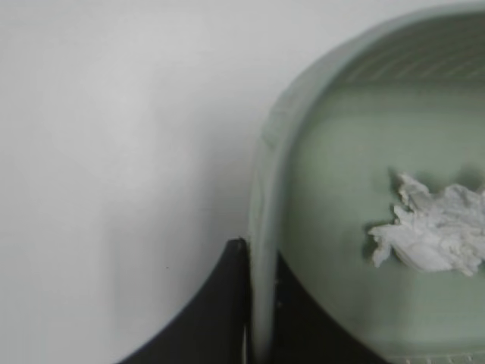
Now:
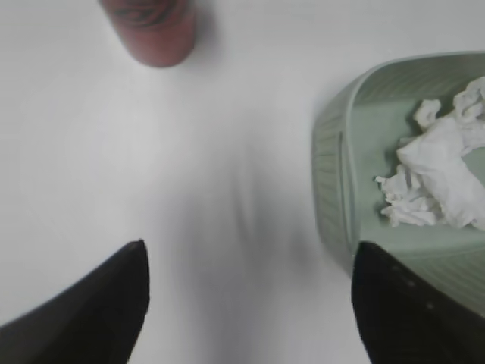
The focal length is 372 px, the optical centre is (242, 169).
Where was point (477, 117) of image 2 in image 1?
out of view
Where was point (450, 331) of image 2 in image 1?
on the gripper
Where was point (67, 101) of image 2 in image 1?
out of view
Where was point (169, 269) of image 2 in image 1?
[184, 112]
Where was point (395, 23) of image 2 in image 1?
out of view
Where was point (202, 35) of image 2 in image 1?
out of view
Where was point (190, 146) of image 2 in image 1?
out of view
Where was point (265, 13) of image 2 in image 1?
out of view
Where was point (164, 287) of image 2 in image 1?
[175, 136]
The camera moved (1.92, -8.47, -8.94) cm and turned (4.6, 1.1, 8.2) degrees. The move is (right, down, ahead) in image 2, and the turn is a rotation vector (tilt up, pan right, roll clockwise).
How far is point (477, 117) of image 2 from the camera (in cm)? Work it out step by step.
Match in image 1: out of view, so can't triangulate
Depth: about 28.1 cm
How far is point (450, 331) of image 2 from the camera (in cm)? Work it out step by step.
Match in image 1: it moves with the camera, so can't triangulate
Depth: about 7.2 cm
